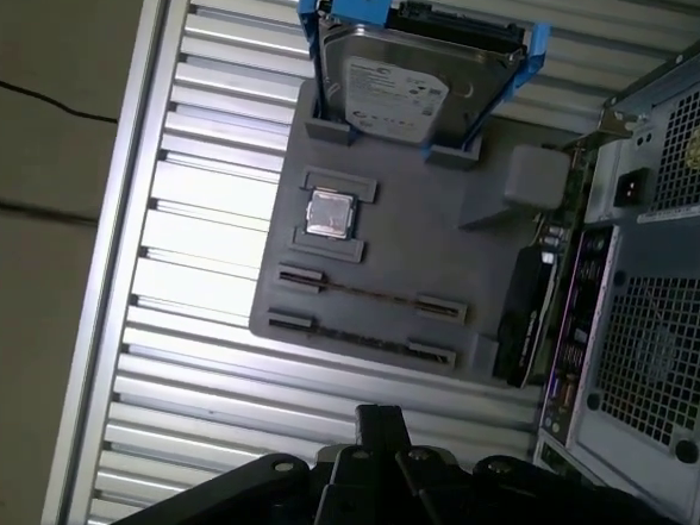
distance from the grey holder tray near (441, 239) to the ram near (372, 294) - 6.8 centimetres
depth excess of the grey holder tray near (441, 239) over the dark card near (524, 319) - 6.8 centimetres
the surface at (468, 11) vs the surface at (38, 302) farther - The surface at (38, 302)
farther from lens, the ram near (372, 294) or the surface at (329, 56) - The ram near (372, 294)
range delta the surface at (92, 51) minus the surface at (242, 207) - 76.9 centimetres
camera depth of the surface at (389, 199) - 36.7 centimetres
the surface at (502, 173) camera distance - 24.6 centimetres
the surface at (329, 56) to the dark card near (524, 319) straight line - 19.6 centimetres
